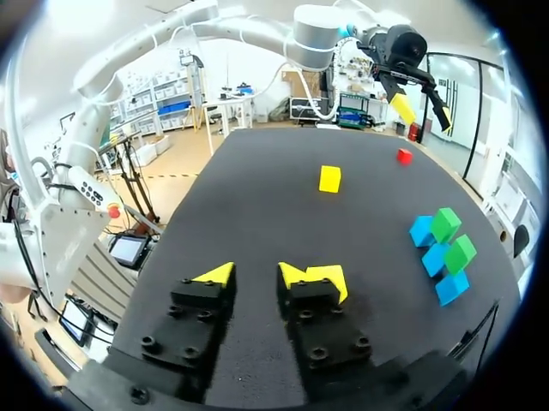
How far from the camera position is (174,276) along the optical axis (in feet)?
0.529

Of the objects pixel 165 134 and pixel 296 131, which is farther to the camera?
pixel 165 134

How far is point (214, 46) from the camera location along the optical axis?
9.517ft

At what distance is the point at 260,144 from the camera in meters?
0.451

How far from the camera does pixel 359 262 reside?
165mm

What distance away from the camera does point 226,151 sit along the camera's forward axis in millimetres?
427

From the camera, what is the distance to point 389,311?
0.372 ft

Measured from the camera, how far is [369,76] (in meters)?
3.074

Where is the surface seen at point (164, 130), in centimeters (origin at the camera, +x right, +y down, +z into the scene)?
(-251.5, -175.9, 393.0)

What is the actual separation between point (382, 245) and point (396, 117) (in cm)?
519.4

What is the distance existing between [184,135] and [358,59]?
4.438 metres

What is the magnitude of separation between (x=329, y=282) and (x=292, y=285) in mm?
19

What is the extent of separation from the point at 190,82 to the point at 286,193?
4221mm

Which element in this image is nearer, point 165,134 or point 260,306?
point 260,306

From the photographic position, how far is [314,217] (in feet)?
0.742

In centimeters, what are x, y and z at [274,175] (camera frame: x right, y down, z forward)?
(2.1, -4.2, 32.0)

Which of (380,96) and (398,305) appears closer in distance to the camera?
(398,305)
